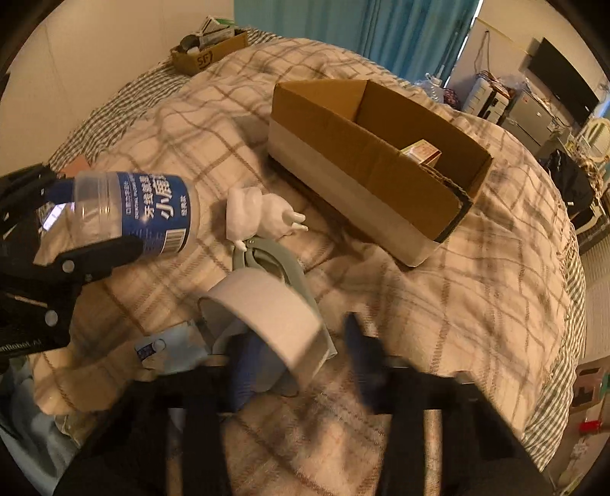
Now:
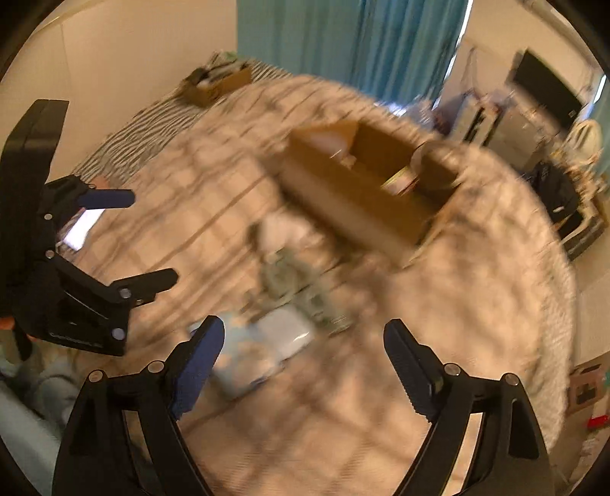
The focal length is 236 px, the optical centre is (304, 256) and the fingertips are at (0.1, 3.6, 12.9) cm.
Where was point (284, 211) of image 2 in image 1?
[264, 186]
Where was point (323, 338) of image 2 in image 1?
[305, 368]
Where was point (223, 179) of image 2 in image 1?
[192, 147]
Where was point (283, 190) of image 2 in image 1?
[266, 161]
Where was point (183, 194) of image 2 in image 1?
[143, 167]
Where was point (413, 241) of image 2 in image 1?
[439, 228]
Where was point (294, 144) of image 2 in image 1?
[282, 97]
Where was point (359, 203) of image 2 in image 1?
[365, 175]
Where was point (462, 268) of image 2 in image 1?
[486, 268]
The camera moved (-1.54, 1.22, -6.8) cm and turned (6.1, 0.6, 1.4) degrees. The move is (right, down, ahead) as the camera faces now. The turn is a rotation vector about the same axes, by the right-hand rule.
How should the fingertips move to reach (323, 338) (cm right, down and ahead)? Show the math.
In image 1: (305, 368)
Lens distortion: small
Without the rotation = (305, 368) rotated by (-6.1, -0.6, -1.4) degrees = (306, 401)
Shift in y = 401 - 338 = 63 px
Pixels from centre = 401 - 256 = 145 px
Depth = (focal length * move down - pixels from centre * move ahead) / shift = (236 * 1.22 - 145 * (-6.8)) / 63 = (287.92 - (-986)) / 63 = 1273.92 / 63 = 20.2 cm
Right of the camera: about 1.7 cm
Down from the camera: about 7.4 cm
Offset = (right, down, depth) - fingertips = (1.7, 7.4, 20.2) - (0.1, 3.6, 12.9) = (1.6, 3.8, 7.3) cm
Would the fingertips close on that exact spot? no
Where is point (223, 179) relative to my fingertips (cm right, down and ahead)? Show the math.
In image 1: (192, 147)
Lens distortion: too large to triangulate
Depth by eye: about 27.8 cm
Right of the camera: about -10.5 cm
Down from the camera: about -9.8 cm
Offset = (right, down, depth) - fingertips = (-10.5, -9.8, 27.8) - (0.1, 3.6, 12.9) = (-10.6, -13.4, 14.9) cm
Would the fingertips close on that exact spot? no
